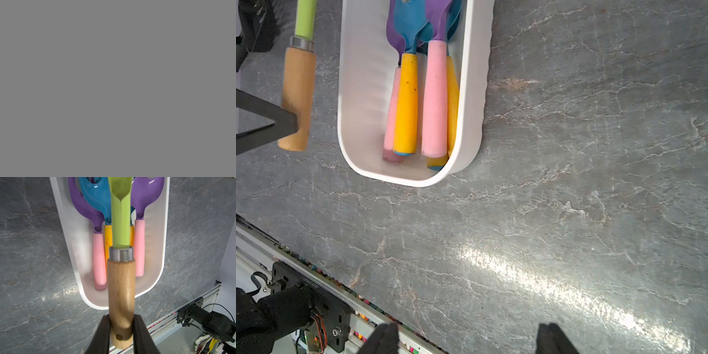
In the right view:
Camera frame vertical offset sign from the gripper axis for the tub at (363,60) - up
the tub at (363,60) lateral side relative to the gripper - left
